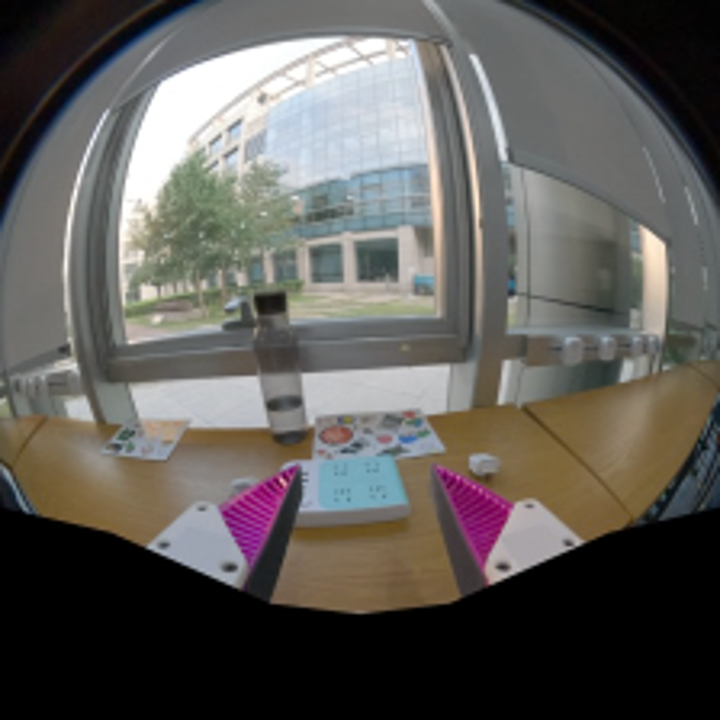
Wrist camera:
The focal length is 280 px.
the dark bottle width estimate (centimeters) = 6.1
